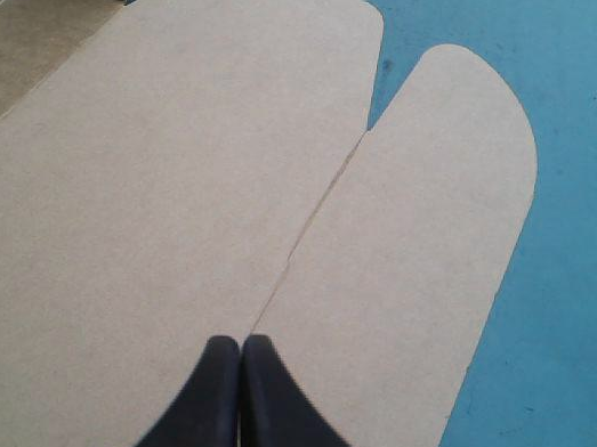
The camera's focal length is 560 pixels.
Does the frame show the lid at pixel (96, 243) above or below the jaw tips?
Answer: above
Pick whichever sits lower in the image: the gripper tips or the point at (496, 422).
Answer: the point at (496, 422)
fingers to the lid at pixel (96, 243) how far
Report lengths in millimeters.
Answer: 194
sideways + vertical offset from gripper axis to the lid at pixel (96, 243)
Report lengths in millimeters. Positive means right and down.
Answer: [-73, 41]
